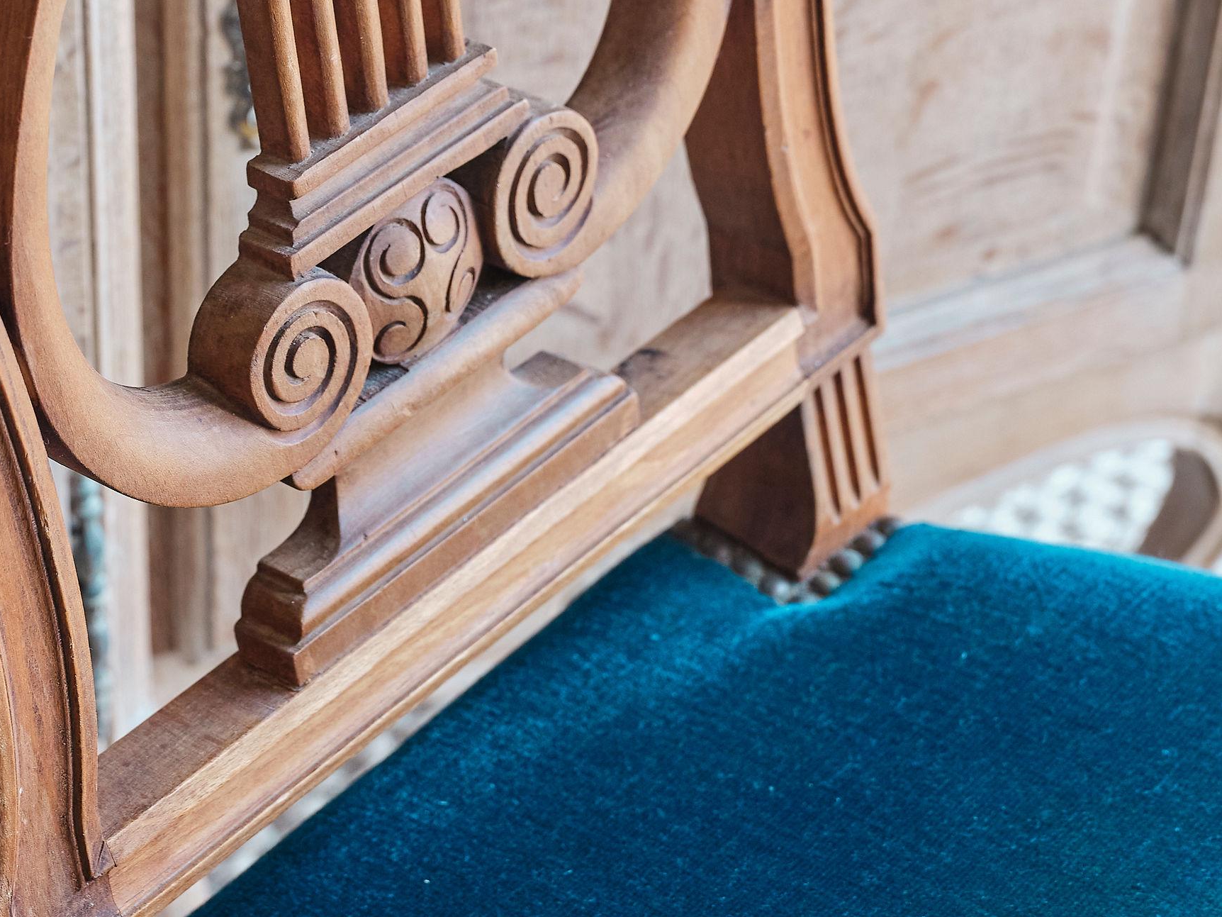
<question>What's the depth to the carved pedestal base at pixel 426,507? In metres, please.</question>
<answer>0.910 metres.</answer>
